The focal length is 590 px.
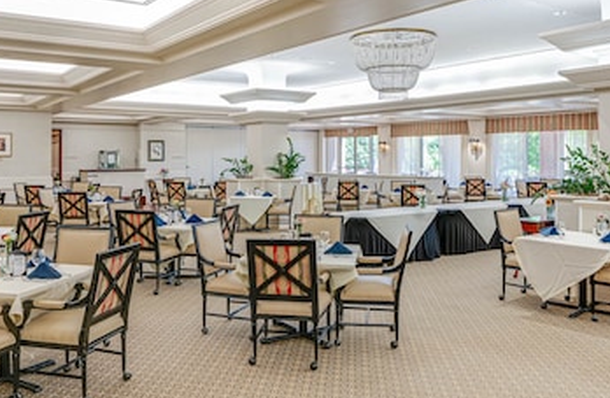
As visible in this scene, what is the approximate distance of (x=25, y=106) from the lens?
43.3 ft

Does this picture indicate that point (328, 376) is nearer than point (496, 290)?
Yes

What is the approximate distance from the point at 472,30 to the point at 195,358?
5555 mm

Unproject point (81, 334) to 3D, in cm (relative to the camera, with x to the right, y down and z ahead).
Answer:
(-134, 80, 358)

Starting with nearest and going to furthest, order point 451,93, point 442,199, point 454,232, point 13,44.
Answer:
point 13,44
point 454,232
point 451,93
point 442,199

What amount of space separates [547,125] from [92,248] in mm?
13348

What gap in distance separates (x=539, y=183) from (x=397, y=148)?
6942 mm

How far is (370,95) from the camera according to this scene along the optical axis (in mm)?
12801

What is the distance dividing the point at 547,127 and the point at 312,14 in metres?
12.2

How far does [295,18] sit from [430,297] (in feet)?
10.9

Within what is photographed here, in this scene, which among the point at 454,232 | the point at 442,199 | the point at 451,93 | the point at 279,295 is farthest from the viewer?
the point at 442,199

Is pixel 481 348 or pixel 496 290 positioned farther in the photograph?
pixel 496 290

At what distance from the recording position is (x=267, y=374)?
4.18 metres

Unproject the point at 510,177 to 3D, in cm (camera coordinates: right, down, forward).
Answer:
(572, -62, 1678)

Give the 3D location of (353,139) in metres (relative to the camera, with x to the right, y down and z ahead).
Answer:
(1.73, -2.19, 21.49)

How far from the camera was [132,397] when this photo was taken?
3737 millimetres

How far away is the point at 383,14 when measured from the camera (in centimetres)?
478

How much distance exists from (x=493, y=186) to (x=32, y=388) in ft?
47.3

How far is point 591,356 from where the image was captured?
4.60m

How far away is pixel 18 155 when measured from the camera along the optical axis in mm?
13880

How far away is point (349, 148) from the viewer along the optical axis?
21744mm

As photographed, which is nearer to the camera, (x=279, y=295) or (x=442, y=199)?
(x=279, y=295)

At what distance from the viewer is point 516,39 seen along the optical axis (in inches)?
327
